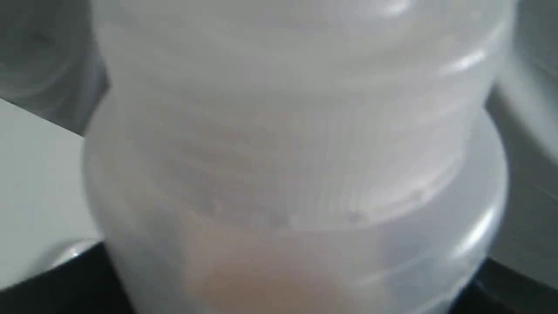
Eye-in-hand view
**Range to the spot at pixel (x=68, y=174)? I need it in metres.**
About 0.512 m.

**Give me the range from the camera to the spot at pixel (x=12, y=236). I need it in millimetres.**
About 426 mm.

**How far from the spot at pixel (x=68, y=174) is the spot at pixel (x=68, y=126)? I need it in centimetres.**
About 13.0 cm.

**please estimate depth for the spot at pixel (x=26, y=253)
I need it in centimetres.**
About 41.6 cm.

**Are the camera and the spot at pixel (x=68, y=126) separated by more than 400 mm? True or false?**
True.

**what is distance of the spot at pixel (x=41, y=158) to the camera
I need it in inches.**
About 20.4 in.

